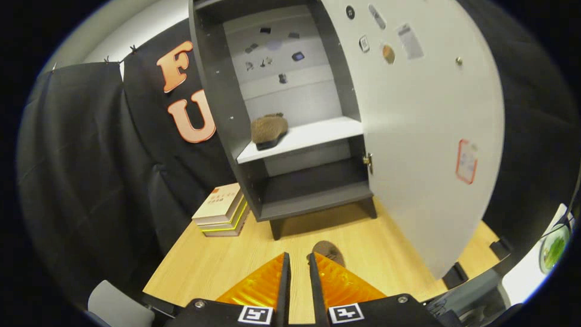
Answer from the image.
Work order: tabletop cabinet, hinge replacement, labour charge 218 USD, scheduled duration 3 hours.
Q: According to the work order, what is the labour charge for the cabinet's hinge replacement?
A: 218 USD
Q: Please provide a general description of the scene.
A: A small grey and white cabinet stands open on a light wooden table, with a brown object resting on its shelf. A stack of books lies to its left, in front of a dark curtain bearing large letters. The two orange fingers of a gripper are visible at the bottom of the view.
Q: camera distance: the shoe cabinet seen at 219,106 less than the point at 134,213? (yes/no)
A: Yes.
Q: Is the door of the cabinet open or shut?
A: Open
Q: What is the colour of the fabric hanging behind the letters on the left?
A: The fabric behind the letters is black.
